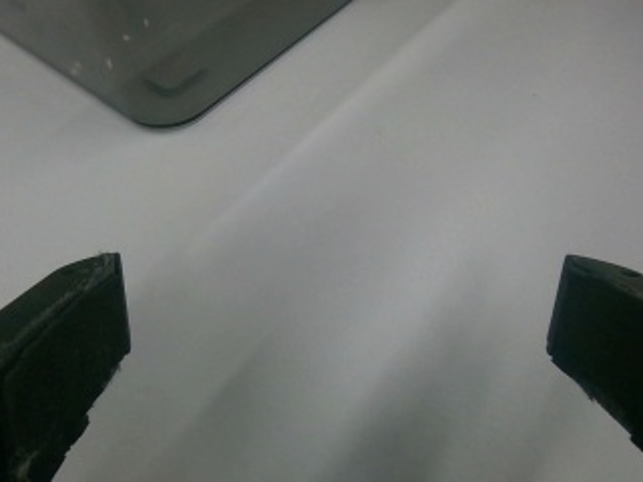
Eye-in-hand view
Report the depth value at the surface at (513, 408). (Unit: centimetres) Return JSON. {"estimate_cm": 12.5}
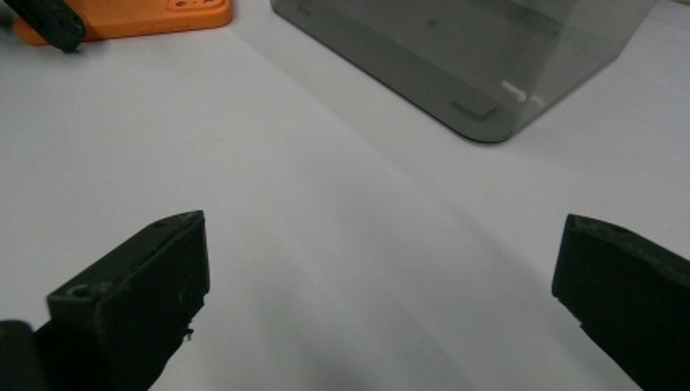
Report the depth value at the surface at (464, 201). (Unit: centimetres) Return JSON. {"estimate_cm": 17.2}
